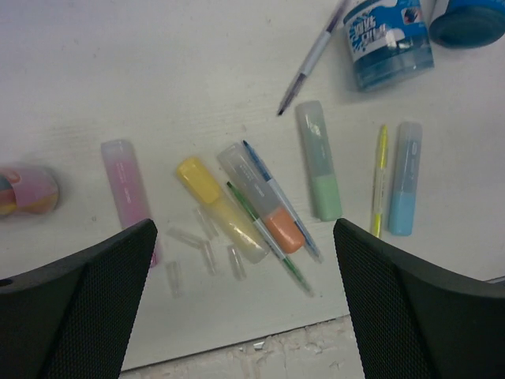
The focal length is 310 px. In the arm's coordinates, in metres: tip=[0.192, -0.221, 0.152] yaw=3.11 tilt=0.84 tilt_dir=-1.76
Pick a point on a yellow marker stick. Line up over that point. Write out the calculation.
Yellow marker stick: pixel (217, 209)
Going straight down, the gripper lands at: (221, 216)
Error right in the image: about -0.004 m
Error up in the image: about 0.006 m
Image right, in the arm's axes = (cos(yaw), sin(yaw)) = (cos(3.11), sin(3.11)) = (-1.000, 0.032)
Image up, in the arm's axes = (-sin(yaw), cos(yaw)) = (-0.032, -1.000)
Move = error right * image right + error up * image up = -0.004 * (-1.000, 0.032) + 0.006 * (-0.032, -1.000) = (0.004, -0.006) m
Goal = tip + move = (0.192, -0.221) + (0.004, -0.006) = (0.196, -0.227) m
Length of the move = sqrt(0.004^2 + (-0.006)^2) = 0.007 m
Lined up already (within 0.02 m)? 0.007 < 0.02, so yes
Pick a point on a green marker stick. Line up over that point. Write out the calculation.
Green marker stick: pixel (319, 162)
Going straight down, the gripper lands at: (221, 216)
Error right in the image: about 0.092 m
Error up in the image: about 0.051 m
Image right, in the arm's axes = (cos(yaw), sin(yaw)) = (cos(3.11), sin(3.11)) = (-1.000, 0.032)
Image up, in the arm's axes = (-sin(yaw), cos(yaw)) = (-0.032, -1.000)
Move = error right * image right + error up * image up = 0.092 * (-1.000, 0.032) + 0.051 * (-0.032, -1.000) = (-0.094, -0.048) m
Goal = tip + move = (0.192, -0.221) + (-0.094, -0.048) = (0.098, -0.269) m
Length of the move = sqrt((-0.094)^2 + (-0.048)^2) = 0.106 m
Lined up already (within 0.02 m)? 0.106 >= 0.02, so no
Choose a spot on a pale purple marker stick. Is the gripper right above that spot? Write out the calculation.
Pale purple marker stick: pixel (126, 189)
Going straight down, the gripper lands at: (221, 216)
Error right in the image: about -0.083 m
Error up in the image: about 0.024 m
Image right, in the arm's axes = (cos(yaw), sin(yaw)) = (cos(3.11), sin(3.11)) = (-1.000, 0.032)
Image up, in the arm's axes = (-sin(yaw), cos(yaw)) = (-0.032, -1.000)
Move = error right * image right + error up * image up = -0.083 * (-1.000, 0.032) + 0.024 * (-0.032, -1.000) = (0.082, -0.027) m
Goal = tip + move = (0.192, -0.221) + (0.082, -0.027) = (0.274, -0.248) m
Length of the move = sqrt(0.082^2 + (-0.027)^2) = 0.086 m
Lined up (within 0.02 m)? 0.086 >= 0.02, so no
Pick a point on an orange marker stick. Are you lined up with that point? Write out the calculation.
Orange marker stick: pixel (264, 197)
Going straight down, the gripper lands at: (221, 216)
Error right in the image: about 0.039 m
Error up in the image: about 0.017 m
Image right, in the arm's axes = (cos(yaw), sin(yaw)) = (cos(3.11), sin(3.11)) = (-1.000, 0.032)
Image up, in the arm's axes = (-sin(yaw), cos(yaw)) = (-0.032, -1.000)
Move = error right * image right + error up * image up = 0.039 * (-1.000, 0.032) + 0.017 * (-0.032, -1.000) = (-0.040, -0.016) m
Goal = tip + move = (0.192, -0.221) + (-0.040, -0.016) = (0.152, -0.237) m
Length of the move = sqrt((-0.040)^2 + (-0.016)^2) = 0.043 m
Lined up (within 0.02 m)? 0.043 >= 0.02, so no
